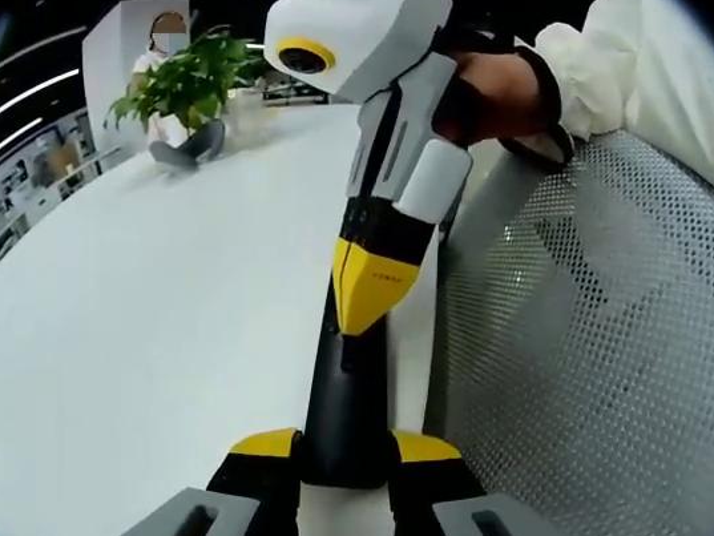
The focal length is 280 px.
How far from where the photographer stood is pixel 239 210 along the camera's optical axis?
0.304 metres

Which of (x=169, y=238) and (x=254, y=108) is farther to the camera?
(x=254, y=108)

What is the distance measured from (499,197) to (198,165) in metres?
0.540

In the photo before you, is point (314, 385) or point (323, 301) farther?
point (323, 301)

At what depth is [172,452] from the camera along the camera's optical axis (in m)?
0.100

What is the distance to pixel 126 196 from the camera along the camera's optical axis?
40.2cm

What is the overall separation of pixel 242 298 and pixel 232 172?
1.047 feet

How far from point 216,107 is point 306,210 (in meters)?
0.415

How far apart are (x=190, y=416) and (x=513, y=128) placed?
22.7 centimetres

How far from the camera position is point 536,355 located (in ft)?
0.379

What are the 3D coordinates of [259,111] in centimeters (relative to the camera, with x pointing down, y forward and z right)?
(-36.1, 54.0, -21.5)

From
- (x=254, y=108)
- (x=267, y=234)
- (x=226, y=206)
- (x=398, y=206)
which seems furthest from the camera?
(x=254, y=108)

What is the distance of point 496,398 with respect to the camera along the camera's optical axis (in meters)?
0.123

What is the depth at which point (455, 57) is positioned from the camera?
0.293ft

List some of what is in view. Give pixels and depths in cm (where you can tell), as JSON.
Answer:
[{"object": "potted plant", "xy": [186, 80], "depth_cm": 41.0}, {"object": "white mesh chair", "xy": [598, 349]}]

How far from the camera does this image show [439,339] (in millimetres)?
180

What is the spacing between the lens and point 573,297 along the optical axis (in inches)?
4.27

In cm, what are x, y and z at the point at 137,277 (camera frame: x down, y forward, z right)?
(0.5, 21.2, -21.2)
